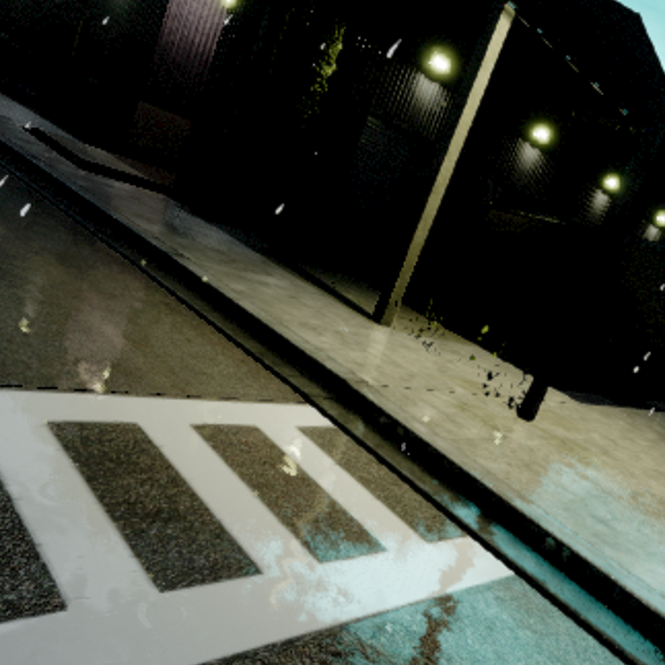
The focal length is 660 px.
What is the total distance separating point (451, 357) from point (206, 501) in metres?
6.57

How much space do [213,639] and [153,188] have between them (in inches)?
557

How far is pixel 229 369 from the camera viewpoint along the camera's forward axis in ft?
23.5

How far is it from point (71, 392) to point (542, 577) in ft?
12.7

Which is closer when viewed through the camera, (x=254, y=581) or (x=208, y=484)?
(x=254, y=581)

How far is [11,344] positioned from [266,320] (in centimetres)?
308

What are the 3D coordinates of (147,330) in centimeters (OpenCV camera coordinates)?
(-187, 0, 748)

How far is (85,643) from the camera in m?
3.11

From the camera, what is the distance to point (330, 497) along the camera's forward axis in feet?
16.9

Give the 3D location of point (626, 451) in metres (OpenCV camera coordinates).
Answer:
(4.14, 1.69, 8.59)

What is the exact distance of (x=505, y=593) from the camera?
14.9ft

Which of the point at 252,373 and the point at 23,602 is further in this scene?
the point at 252,373

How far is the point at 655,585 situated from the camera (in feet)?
15.7

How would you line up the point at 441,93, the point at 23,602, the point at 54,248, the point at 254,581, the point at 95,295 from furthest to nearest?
1. the point at 441,93
2. the point at 54,248
3. the point at 95,295
4. the point at 254,581
5. the point at 23,602

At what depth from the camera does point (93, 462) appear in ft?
15.1

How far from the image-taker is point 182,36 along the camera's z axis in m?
18.4

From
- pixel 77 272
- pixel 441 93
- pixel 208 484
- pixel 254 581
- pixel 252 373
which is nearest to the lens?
pixel 254 581

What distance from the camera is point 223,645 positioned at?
3317mm

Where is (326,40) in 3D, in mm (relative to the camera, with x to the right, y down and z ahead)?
(3, -6308, 14832)

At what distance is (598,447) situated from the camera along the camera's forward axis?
8.27 meters

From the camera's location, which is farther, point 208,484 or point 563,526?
point 563,526

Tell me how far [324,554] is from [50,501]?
1.62m

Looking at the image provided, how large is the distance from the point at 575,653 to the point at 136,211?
36.0 feet
